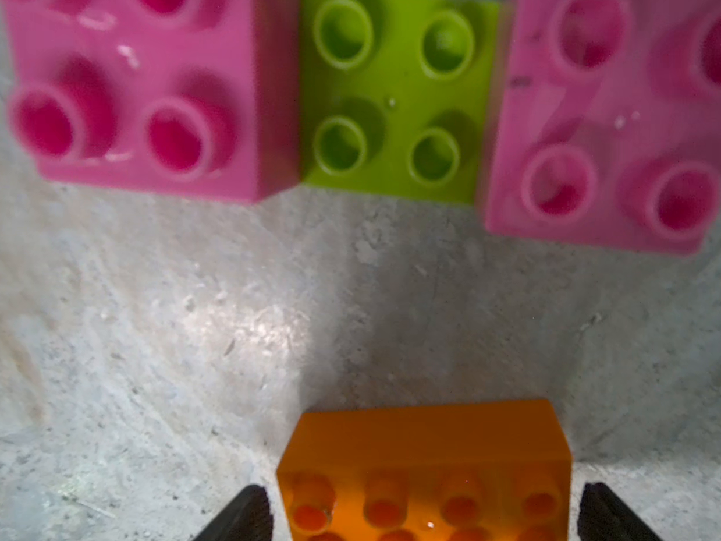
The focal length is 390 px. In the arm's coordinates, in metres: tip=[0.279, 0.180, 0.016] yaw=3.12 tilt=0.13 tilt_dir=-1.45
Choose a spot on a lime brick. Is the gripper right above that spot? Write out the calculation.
Lime brick: at (398, 95)
Spot straight below the gripper: (420, 506)
Error right in the image ≈ -0.005 m
Error up in the image ≈ 0.085 m
Image right, in the arm's axes = (cos(yaw), sin(yaw)) = (cos(3.12), sin(3.12)) = (-1.000, 0.022)
Image up, in the arm's axes = (-sin(yaw), cos(yaw)) = (-0.022, -1.000)
Move = error right × image right + error up × image up = -0.005 × (-1.000, 0.022) + 0.085 × (-0.022, -1.000) = (0.003, -0.085) m
Goal = tip + move = (0.279, 0.180) + (0.003, -0.085) = (0.282, 0.095) m
Distance to move = √(0.003² + (-0.085)²) = 0.085 m
Lined up (within 0.02 m)? 0.085 ≥ 0.02, so no
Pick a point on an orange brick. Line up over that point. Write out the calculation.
Orange brick: at (425, 501)
Spot straight below the gripper: (420, 506)
Error right in the image ≈ 0.001 m
Error up in the image ≈ 0.008 m
Image right, in the arm's axes = (cos(yaw), sin(yaw)) = (cos(3.12), sin(3.12)) = (-1.000, 0.022)
Image up, in the arm's axes = (-sin(yaw), cos(yaw)) = (-0.022, -1.000)
Move = error right × image right + error up × image up = 0.001 × (-1.000, 0.022) + 0.008 × (-0.022, -1.000) = (-0.001, -0.008) m
Goal = tip + move = (0.279, 0.180) + (-0.001, -0.008) = (0.278, 0.172) m
Distance to move = √((-0.001)² + (-0.008)²) = 0.008 m
Lined up before moving (within 0.02 m)? 0.008 < 0.02, so yes
